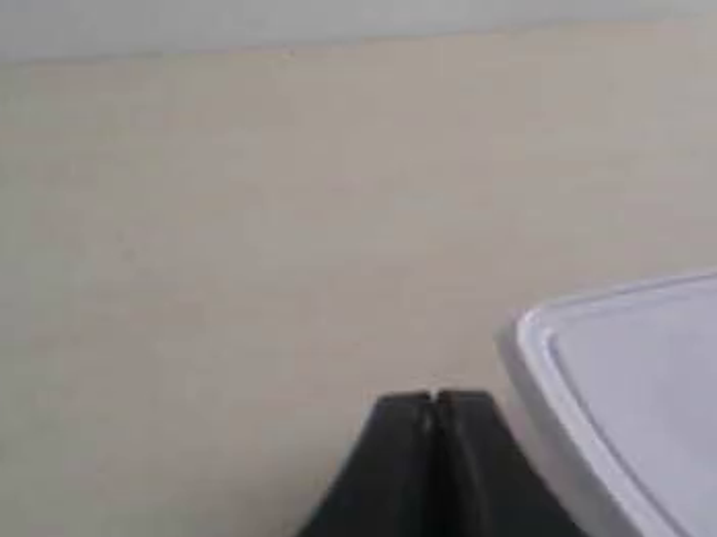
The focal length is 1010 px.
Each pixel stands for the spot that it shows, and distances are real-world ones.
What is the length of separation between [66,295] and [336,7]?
1.042 feet

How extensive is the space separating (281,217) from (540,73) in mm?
256

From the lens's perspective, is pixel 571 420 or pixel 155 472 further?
pixel 155 472

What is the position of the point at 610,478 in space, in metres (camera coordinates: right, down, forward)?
(0.073, 0.060, 0.294)

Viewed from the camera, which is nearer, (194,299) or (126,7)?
(194,299)

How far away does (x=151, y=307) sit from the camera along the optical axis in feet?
1.48

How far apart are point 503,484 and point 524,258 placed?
407mm

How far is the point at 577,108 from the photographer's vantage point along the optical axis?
639mm

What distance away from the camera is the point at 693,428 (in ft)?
1.03

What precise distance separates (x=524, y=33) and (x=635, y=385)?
0.46 m

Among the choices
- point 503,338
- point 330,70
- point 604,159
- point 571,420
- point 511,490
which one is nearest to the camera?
point 511,490

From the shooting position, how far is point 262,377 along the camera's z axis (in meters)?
0.42

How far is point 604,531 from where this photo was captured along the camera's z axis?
0.959 ft

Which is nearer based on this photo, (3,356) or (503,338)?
(503,338)

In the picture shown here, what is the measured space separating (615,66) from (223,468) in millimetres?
446

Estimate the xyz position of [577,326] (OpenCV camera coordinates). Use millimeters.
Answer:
(77, 20, 352)

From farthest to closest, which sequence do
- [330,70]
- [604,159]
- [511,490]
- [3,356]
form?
[330,70] → [604,159] → [3,356] → [511,490]

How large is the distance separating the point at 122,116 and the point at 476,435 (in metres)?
0.53

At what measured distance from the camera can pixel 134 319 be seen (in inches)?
17.50

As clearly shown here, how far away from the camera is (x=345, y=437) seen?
15.38 inches

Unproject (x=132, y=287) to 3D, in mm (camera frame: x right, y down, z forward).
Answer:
(-101, 8, 464)

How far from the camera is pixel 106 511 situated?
35.9 cm

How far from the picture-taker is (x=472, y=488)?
0.09 m
